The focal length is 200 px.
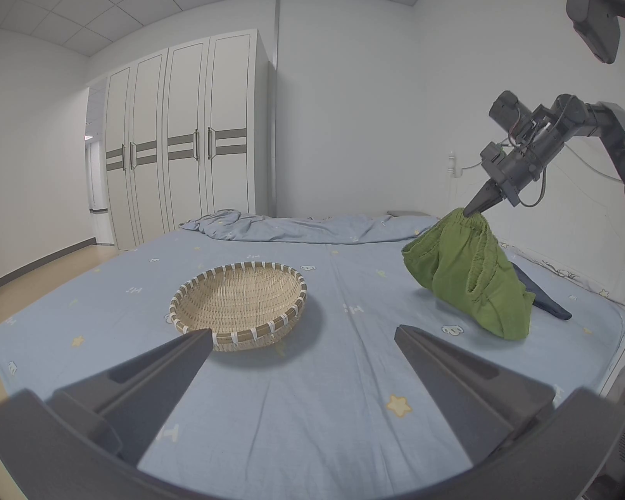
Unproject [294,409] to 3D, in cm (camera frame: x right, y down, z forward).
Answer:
(-2.2, 21.9, 23.5)

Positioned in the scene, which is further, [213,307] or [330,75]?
[330,75]

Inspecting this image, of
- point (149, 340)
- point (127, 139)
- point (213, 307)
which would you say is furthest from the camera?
point (127, 139)

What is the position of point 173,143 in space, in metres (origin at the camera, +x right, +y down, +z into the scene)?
(-1.075, -0.814, 1.215)

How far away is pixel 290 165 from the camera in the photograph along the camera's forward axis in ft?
5.872

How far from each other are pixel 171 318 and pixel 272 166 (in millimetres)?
1746

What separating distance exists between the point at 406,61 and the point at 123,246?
3366mm

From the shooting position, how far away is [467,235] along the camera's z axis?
30.9cm

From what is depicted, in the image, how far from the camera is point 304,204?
6.307 feet

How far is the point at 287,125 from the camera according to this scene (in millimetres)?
1658

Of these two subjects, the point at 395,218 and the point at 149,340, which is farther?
the point at 395,218

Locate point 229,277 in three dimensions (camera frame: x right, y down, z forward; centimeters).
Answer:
(-21.4, 7.4, 49.4)

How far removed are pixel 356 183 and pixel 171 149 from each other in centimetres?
165.2

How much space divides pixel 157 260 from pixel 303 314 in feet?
2.093

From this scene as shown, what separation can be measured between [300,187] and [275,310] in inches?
63.39

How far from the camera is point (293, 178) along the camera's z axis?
183.2 cm

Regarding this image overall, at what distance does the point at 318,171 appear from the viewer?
71.44 inches

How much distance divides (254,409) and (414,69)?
262.6 cm

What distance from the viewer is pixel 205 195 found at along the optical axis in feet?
4.485

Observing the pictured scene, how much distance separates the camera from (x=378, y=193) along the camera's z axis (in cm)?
189.6

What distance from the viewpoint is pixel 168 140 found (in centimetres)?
120.4

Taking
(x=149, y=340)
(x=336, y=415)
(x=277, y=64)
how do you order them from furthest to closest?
(x=277, y=64), (x=149, y=340), (x=336, y=415)

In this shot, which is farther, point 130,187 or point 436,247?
point 130,187
